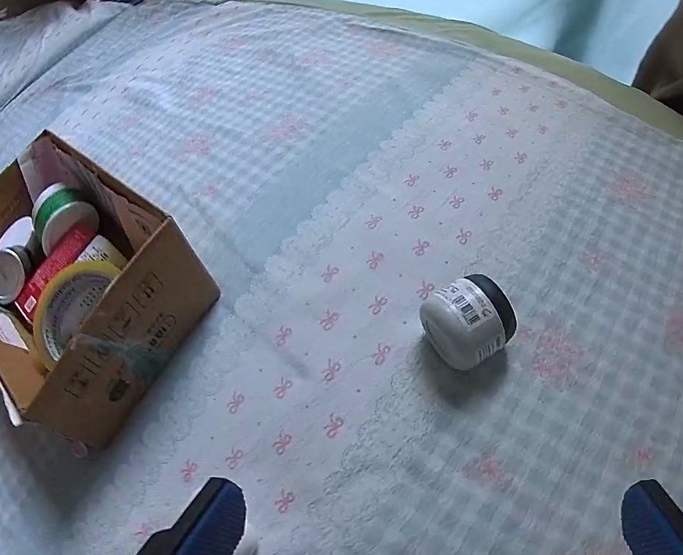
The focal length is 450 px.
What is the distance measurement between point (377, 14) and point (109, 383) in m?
0.647

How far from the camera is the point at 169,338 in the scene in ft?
1.104

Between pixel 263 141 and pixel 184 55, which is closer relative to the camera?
pixel 263 141

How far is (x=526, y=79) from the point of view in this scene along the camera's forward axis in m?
0.484

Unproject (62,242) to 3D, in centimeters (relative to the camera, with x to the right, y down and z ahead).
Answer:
(-28.6, -4.8, 39.1)

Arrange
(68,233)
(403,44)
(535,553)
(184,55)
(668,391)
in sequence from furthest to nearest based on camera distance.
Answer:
(184,55)
(403,44)
(68,233)
(668,391)
(535,553)

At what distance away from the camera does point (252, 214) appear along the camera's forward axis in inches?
16.19

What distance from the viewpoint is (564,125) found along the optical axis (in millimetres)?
434

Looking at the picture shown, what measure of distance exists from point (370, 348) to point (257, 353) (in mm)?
87

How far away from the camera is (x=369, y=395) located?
301mm

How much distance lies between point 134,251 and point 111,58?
609 mm

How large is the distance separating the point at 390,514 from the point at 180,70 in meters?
0.680

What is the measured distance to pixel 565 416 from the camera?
0.266 meters

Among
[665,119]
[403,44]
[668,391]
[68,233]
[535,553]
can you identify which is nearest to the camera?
[535,553]

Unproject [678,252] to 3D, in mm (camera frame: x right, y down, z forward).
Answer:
(301, -36, 323)

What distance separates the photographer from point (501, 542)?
0.745 ft

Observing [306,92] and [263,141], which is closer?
[263,141]

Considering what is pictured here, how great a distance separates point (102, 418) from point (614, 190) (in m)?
0.493

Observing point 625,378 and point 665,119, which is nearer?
point 625,378

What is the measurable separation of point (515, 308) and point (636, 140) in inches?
11.16

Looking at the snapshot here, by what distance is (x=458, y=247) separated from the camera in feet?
1.174

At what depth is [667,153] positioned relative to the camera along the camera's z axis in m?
0.392

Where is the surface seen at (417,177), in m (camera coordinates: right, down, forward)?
(0.067, -0.095, 0.410)
